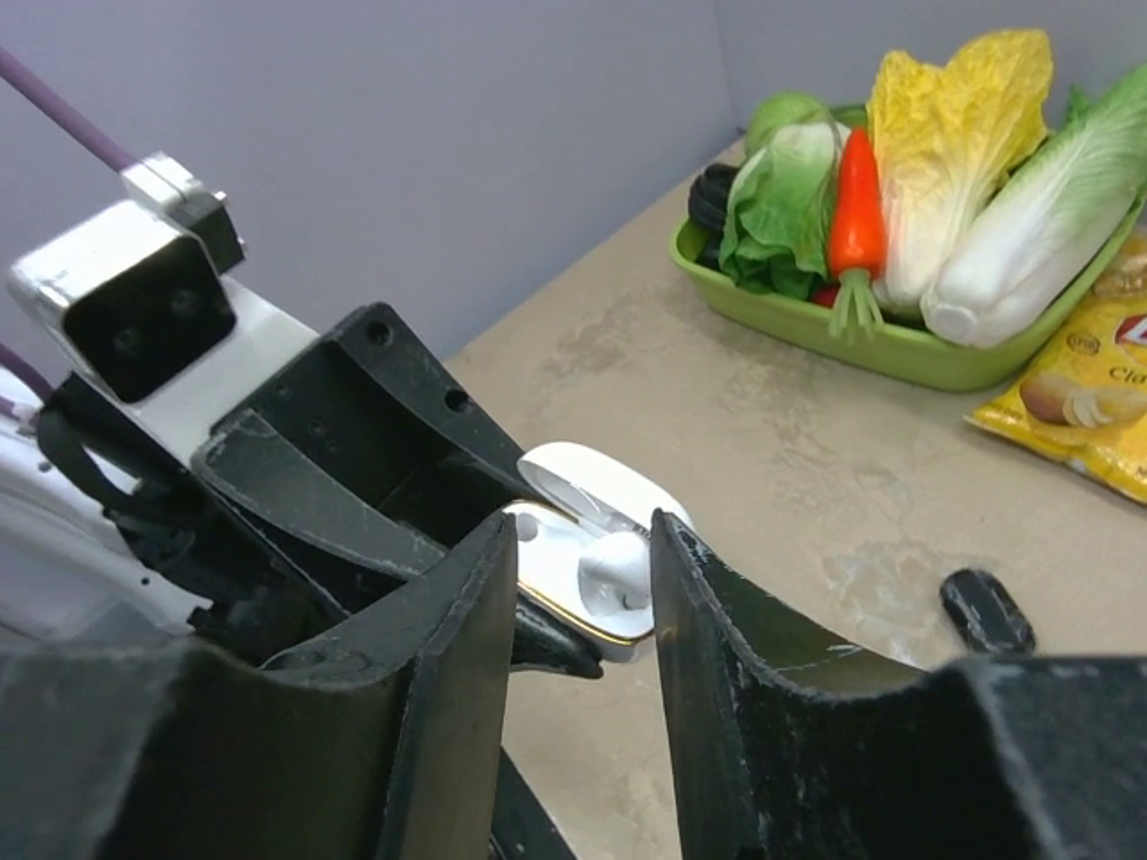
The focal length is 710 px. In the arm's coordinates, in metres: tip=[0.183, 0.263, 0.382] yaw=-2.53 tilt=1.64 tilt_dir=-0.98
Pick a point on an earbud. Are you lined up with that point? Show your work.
Earbud: pixel (615, 563)
Where the gripper would land if lowered straight down: (624, 602)
Gap right in the image ~ 0.000 m
Gap up in the image ~ 0.006 m
Image right, in the arm's axes = (cos(yaw), sin(yaw)) = (cos(-2.53), sin(-2.53)) = (-0.819, -0.574)
Image up, in the arm's axes = (-sin(yaw), cos(yaw)) = (0.574, -0.819)
Move = gap right * image right + gap up * image up = 0.000 * (-0.819, -0.574) + 0.006 * (0.574, -0.819) = (0.003, -0.005) m
Target = tip + move = (0.183, 0.263) + (0.003, -0.005) = (0.186, 0.258) m
Distance to move = sqrt(0.003**2 + (-0.005)**2) = 0.006 m
Lined up (within 0.02 m)? 0.006 < 0.02, so yes
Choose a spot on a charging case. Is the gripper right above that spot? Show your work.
Charging case: pixel (599, 497)
Where the gripper would land if lowered straight down: (624, 602)
Gap right in the image ~ -0.002 m
Gap up in the image ~ 0.022 m
Image right, in the arm's axes = (cos(yaw), sin(yaw)) = (cos(-2.53), sin(-2.53)) = (-0.819, -0.574)
Image up, in the arm's axes = (-sin(yaw), cos(yaw)) = (0.574, -0.819)
Move = gap right * image right + gap up * image up = -0.002 * (-0.819, -0.574) + 0.022 * (0.574, -0.819) = (0.014, -0.017) m
Target = tip + move = (0.183, 0.263) + (0.014, -0.017) = (0.197, 0.246) m
Distance to move = sqrt(0.014**2 + (-0.017)**2) = 0.022 m
Lined up (within 0.02 m)? 0.022 >= 0.02, so no
